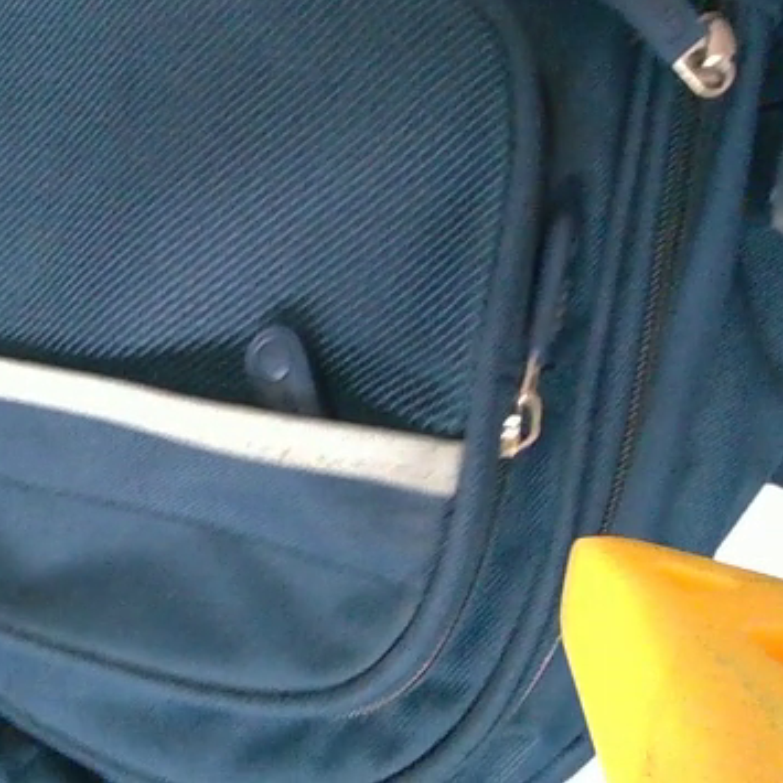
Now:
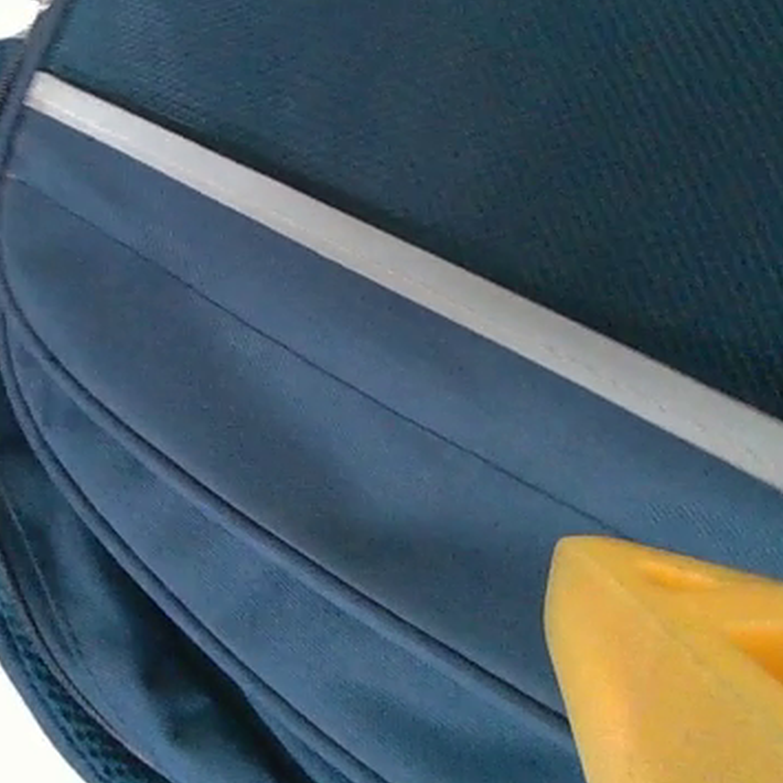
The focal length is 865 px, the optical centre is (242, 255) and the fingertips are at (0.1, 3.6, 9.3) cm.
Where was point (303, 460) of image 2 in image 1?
out of view
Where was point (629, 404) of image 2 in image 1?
[144, 423]
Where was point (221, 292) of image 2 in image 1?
out of view
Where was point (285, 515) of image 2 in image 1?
out of view
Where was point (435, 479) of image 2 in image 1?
[60, 526]
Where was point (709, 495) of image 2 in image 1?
[210, 473]
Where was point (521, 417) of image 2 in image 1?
[90, 459]
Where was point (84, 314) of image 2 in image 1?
out of view
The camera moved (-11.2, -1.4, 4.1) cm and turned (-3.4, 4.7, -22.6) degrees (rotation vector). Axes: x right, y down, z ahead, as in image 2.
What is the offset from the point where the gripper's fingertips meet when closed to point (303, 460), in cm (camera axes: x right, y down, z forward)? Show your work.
Same point in image 1: out of view, so can't triangulate
Depth ≈ 16.7 cm
Right of the camera = (x - centre x) × depth / focal length = (303 - 242) × 16.7 / 865 = 1.2 cm
Down from the camera = (y - centre y) × depth / focal length = (460 - 255) × 16.7 / 865 = 4.0 cm
From the fingertips = (right, down, depth) - fingertips = (1.2, 4.0, 16.7) - (0.1, 3.6, 9.3) = (1.1, 0.4, 7.4) cm
Would closing now pinch that exact spot? no
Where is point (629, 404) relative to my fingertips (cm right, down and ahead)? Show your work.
Same point in image 1: (144, 423)
Lens distortion: small
With the camera's turn undone = (144, 423) rotated by (3.4, -4.7, 22.6) degrees = (26, 309)
Disparity in x = 26 - 629 = -603 px
Pixels from centre = 26 - 242 = -216 px
Depth = (focal length × move right - pixels from centre × move ahead) / disparity = (865 × (-11.2) - (-216) × 4.1) / (-603) = (-9688 - (-885.6)) / (-603) = -8802.4 / (-603) = 14.6 cm
Right of the camera = (x - centre x) × depth / focal length = (629 - 242) × 14.6 / 865 = 6.5 cm
Down from the camera = (y - centre y) × depth / focal length = (404 - 255) × 14.6 / 865 = 2.5 cm
From the fingertips = (right, down, depth) - fingertips = (6.5, 2.5, 14.6) - (0.1, 3.6, 9.3) = (6.4, -1.1, 5.3) cm
Would closing now pinch that exact spot? no
